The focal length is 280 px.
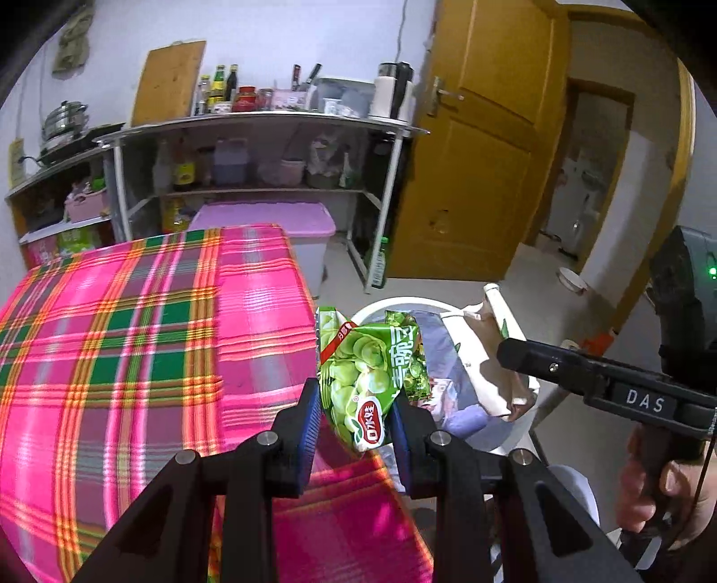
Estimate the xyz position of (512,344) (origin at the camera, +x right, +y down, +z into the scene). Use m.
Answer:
(0.093, 0.018, 0.144)

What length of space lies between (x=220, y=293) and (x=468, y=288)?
1394 millimetres

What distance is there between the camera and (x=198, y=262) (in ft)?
1.097

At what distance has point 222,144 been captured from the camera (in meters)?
0.898

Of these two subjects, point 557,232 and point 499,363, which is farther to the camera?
point 557,232

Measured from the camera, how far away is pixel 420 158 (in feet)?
3.229

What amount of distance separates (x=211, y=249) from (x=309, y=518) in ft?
1.218

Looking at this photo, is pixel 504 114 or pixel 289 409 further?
pixel 504 114

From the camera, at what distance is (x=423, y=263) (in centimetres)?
133.4

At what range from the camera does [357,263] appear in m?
1.337

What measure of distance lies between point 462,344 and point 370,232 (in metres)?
1.137

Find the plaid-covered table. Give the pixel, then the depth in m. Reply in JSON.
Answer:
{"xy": [134, 337], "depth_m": 0.216}

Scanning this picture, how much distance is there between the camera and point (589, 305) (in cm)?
165.8

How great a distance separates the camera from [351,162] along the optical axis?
3.635ft

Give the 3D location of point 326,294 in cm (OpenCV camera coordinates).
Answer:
(-12.7, -8.4, 118.3)

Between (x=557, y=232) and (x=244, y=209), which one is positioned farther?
(x=557, y=232)

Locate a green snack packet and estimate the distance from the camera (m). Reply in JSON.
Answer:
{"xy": [363, 381], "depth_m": 0.108}

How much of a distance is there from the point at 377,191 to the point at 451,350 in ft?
3.060

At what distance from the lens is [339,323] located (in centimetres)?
11.5
